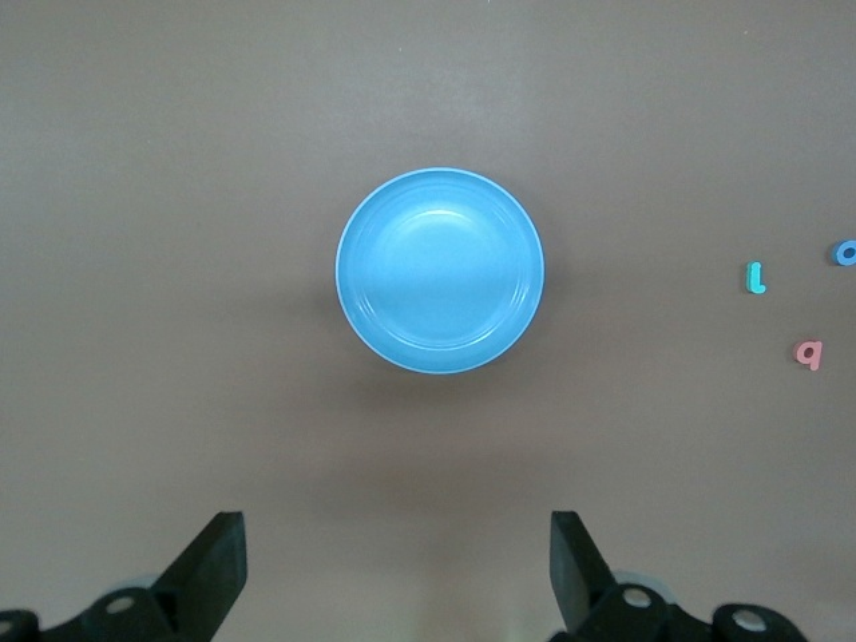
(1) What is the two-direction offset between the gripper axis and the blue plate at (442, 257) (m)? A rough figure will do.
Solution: 0.02 m right / 0.10 m up.
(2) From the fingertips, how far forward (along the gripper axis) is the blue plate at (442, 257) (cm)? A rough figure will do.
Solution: About 35 cm.
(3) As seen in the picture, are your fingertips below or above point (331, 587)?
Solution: Above.
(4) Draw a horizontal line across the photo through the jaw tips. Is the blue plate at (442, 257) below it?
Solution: No.
